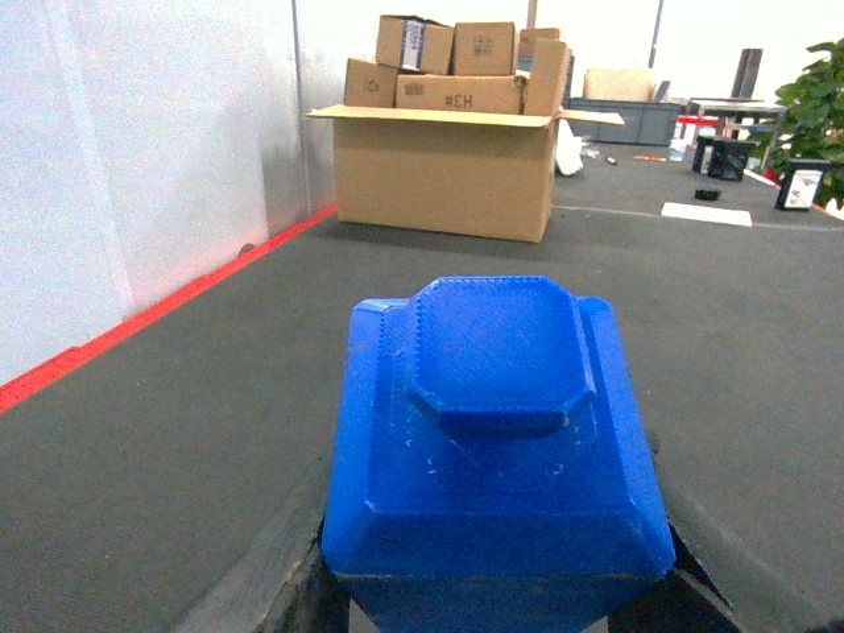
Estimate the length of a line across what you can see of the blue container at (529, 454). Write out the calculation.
Real size ~ 4.0 cm
Edges: (335, 454), (649, 454)
Apparent size = 649 - 335 = 314 px
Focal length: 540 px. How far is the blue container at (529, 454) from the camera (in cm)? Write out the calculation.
Depth = focal length * real size / apparent size = 540 * 4.0 / 314 = 6.9 cm
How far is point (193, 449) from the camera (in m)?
0.501
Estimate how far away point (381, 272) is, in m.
0.944
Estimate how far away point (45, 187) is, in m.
0.615
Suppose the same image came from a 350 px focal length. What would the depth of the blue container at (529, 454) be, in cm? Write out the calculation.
Depth = focal length * real size / apparent size = 350 * 4.0 / 314 = 4.5 cm
